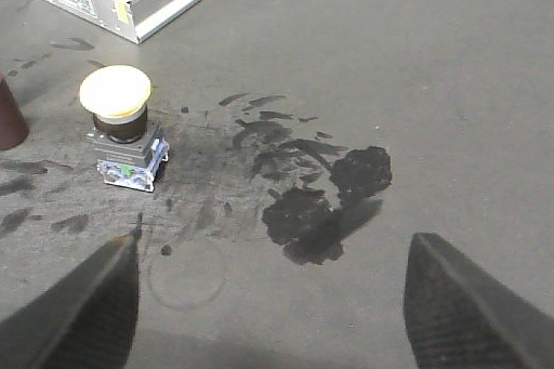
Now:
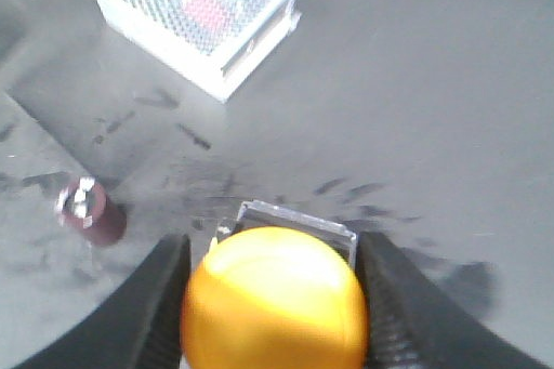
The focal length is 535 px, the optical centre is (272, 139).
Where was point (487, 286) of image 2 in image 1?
[380, 164]
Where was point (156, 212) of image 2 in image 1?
[60, 123]
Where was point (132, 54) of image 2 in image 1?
[55, 16]
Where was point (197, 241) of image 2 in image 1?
[98, 142]
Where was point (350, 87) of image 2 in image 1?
[255, 32]
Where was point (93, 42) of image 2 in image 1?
[20, 9]
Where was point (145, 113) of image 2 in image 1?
[61, 54]
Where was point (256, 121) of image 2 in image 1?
[166, 57]
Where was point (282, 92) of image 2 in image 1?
[193, 37]
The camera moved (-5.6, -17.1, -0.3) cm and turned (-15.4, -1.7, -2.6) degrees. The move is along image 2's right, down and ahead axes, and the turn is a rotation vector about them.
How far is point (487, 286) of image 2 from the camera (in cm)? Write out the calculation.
Match in image 1: (380, 164)
Lens distortion: small
With the camera's turn undone = (380, 164) rotated by (15.4, 1.7, 2.6) degrees = (401, 23)
Disparity in y = 23 - 286 = -263 px
Pixels from centre = 23 - 139 = -116 px
Depth = (focal length · move down - pixels from centre · move ahead) / disparity = (535 · (-17.1) - (-116) · (-0.3)) / (-263) = (-9148.5 - 34.8) / (-263) = -9183.3 / (-263) = 34.9 cm
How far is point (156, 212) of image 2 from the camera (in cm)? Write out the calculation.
Match in image 1: (60, 123)
Lens distortion: small
With the camera's turn undone = (60, 123) rotated by (15.4, 1.7, 2.6) degrees = (73, -34)
Disparity in y = -34 - 212 = -246 px
Pixels from centre = -34 - 139 = -173 px
Depth = (focal length · move down - pixels from centre · move ahead) / disparity = (535 · (-17.1) - (-173) · (-0.3)) / (-246) = (-9148.5 - 51.9) / (-246) = -9200.4 / (-246) = 37.4 cm
